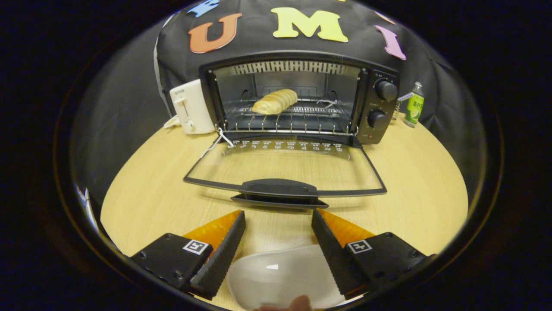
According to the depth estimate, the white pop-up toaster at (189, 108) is 26 centimeters from the camera.
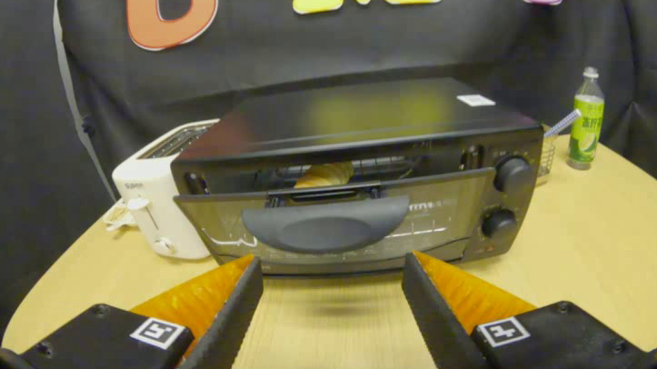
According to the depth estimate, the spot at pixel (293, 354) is 23 centimeters from the camera.
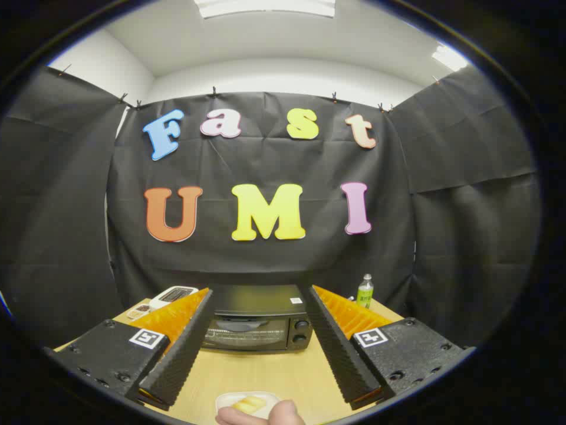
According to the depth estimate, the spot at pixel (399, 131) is 108 centimeters from the camera.
